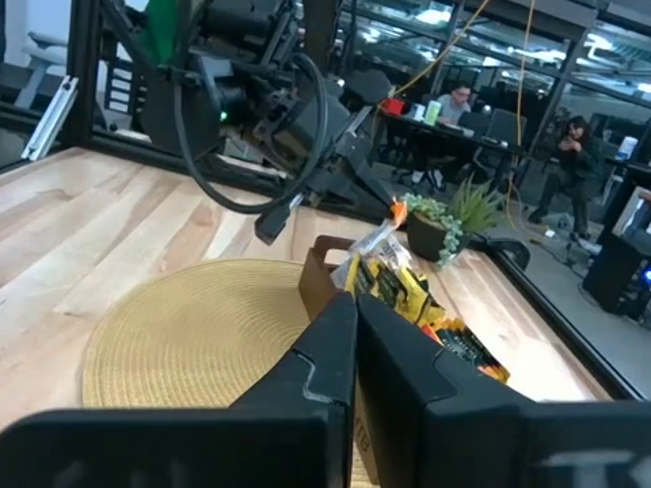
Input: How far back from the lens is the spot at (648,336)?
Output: It's about 113.2 in away.
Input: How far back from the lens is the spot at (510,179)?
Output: It's about 153.4 in away.
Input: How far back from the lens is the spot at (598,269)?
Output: It's about 127.9 in away.
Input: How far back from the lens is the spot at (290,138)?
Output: It's about 14.1 in away.
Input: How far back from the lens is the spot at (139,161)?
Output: It's about 28.4 in away.
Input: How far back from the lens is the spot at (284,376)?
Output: It's about 2.6 in away.
